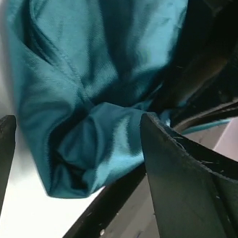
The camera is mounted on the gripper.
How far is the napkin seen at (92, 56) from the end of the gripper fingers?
56 mm
